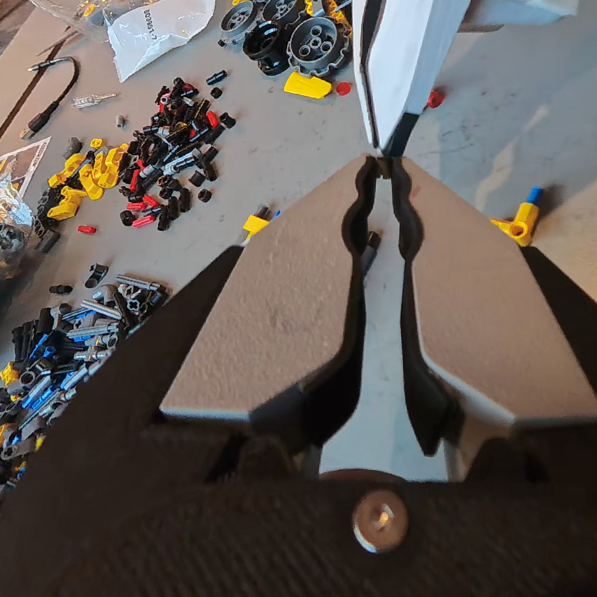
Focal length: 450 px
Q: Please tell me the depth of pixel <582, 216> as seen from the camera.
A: 14.9 centimeters
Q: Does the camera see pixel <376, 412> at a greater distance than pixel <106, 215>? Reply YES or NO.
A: NO
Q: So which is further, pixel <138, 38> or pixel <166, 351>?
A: pixel <138, 38>
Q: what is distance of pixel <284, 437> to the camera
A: 7.4 centimeters
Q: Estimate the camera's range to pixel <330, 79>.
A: 25.2 centimeters
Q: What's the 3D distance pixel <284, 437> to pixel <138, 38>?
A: 40.9 centimeters
